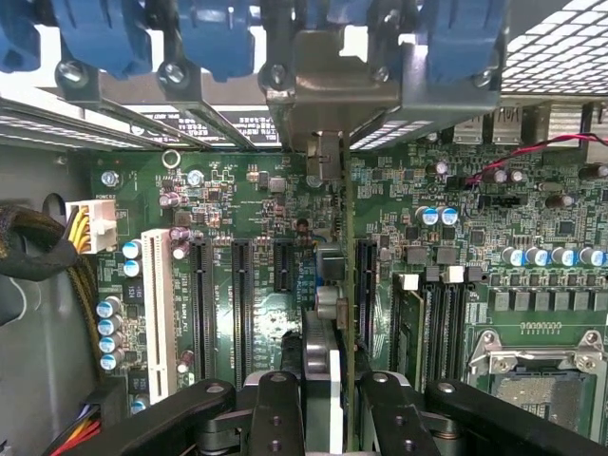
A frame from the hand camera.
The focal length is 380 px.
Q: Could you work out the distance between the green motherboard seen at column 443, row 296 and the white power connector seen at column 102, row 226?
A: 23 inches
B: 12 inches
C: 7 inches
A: C
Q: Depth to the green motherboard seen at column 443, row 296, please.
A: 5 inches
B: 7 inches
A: B
